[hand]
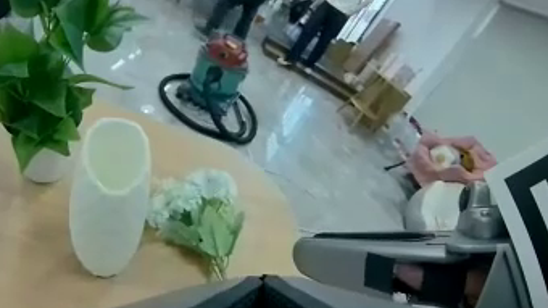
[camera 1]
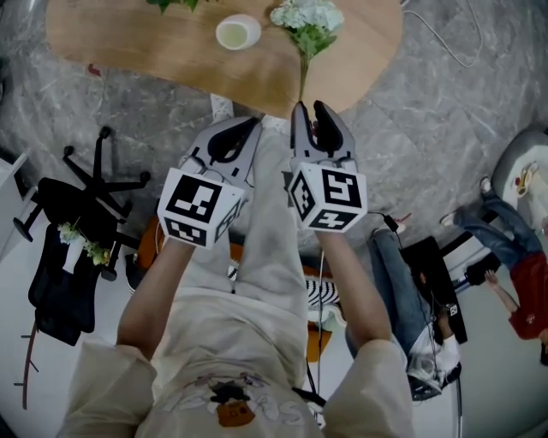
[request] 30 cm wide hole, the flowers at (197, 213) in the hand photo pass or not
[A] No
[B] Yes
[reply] [B] Yes
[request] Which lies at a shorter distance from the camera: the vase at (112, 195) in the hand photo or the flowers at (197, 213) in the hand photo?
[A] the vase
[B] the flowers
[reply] [A] the vase
